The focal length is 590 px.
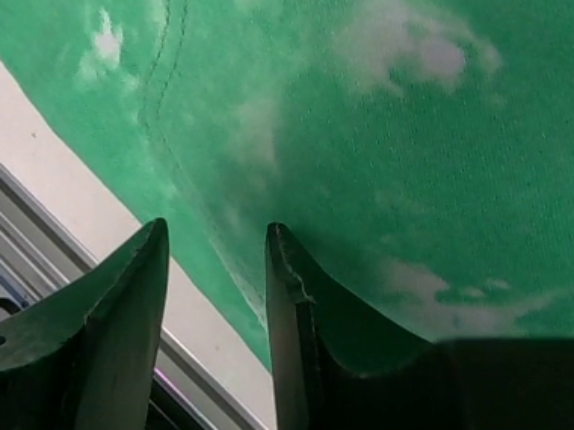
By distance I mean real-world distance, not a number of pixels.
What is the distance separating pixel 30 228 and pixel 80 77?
14.9 centimetres

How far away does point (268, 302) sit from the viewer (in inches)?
5.97

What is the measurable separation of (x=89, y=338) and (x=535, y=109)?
0.286 feet

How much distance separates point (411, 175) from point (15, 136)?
202 mm

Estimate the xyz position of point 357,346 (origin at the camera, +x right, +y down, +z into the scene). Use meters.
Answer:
(0.009, 0.017, 0.077)

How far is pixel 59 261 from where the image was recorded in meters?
0.309

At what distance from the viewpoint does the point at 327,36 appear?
0.128 metres

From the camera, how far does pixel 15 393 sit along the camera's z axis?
0.169ft

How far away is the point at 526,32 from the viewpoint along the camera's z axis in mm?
106

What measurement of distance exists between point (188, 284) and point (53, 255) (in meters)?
0.103

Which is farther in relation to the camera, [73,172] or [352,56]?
[73,172]

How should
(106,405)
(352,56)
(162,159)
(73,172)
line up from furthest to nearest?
(73,172)
(162,159)
(352,56)
(106,405)

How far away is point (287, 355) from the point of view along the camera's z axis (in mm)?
95

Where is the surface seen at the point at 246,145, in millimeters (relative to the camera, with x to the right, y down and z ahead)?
(-11, -18, 153)

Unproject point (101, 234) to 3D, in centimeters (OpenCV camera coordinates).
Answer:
(-8.5, 0.9, 26.6)

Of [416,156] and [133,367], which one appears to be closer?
[133,367]

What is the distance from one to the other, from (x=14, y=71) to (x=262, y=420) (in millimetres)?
185

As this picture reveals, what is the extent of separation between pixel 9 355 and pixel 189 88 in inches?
4.19

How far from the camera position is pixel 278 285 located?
113 mm

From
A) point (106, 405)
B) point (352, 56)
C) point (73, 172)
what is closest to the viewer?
point (106, 405)

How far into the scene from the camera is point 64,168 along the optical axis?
0.831ft

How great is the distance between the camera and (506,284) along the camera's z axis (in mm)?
133

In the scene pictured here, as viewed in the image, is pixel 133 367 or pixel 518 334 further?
pixel 518 334
